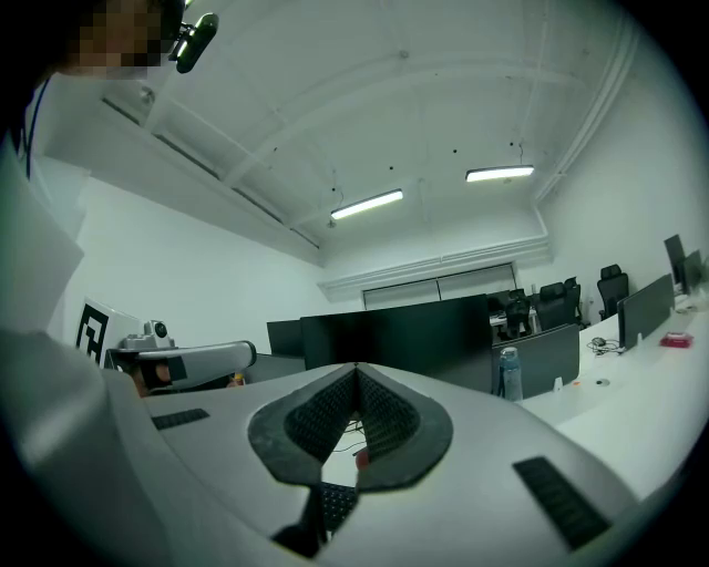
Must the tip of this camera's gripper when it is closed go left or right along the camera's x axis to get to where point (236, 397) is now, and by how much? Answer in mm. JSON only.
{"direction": "left", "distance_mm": 43}

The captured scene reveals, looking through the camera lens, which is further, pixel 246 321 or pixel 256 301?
pixel 256 301

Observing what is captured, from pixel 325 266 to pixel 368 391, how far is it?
14.486ft

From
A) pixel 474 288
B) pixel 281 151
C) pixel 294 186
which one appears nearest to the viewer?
pixel 281 151

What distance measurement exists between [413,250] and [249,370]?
3.437 m

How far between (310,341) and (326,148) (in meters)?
2.665

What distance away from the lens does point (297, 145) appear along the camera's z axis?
6.353ft

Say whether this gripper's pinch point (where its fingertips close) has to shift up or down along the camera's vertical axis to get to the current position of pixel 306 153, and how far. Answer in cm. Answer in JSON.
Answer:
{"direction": "up", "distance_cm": 195.6}

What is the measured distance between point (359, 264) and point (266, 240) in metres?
2.113

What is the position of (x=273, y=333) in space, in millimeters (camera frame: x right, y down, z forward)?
(-623, 394, 1120)

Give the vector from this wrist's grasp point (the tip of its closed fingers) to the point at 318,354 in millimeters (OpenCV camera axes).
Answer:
(-122, 192, 406)

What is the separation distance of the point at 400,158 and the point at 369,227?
1.875 metres

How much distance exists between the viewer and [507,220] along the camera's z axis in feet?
8.872

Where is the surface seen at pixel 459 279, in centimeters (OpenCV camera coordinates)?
(228.5, -1.5, 344.2)

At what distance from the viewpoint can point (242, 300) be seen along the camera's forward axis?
207.5cm

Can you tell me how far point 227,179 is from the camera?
200.3 centimetres

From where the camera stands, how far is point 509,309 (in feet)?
7.724

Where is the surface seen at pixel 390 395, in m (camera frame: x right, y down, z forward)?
(0.016, 0.056, 0.070)

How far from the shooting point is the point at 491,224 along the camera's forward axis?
285.5 cm

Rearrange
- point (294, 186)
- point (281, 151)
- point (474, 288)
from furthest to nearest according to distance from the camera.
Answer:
point (474, 288) > point (294, 186) > point (281, 151)

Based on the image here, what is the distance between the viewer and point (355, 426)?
0.539 metres

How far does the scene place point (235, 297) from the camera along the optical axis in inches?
78.17

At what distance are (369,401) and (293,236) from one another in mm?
3976

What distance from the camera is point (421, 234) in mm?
3460

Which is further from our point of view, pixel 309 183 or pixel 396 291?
pixel 396 291

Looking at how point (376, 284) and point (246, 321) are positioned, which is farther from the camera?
point (376, 284)

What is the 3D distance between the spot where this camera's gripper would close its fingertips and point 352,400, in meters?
0.029
